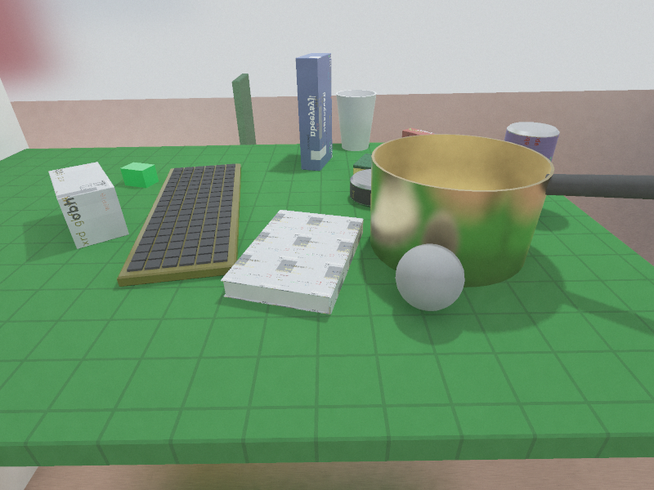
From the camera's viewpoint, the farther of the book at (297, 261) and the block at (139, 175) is the block.
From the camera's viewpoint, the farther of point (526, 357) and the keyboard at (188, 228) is the keyboard at (188, 228).
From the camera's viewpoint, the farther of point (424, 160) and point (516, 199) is point (424, 160).
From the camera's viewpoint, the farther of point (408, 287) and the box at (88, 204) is the box at (88, 204).
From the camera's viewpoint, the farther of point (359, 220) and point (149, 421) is point (359, 220).
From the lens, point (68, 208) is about 492 millimeters away.
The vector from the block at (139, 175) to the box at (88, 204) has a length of 195 millimeters.
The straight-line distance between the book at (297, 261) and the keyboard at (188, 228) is 183 millimeters.
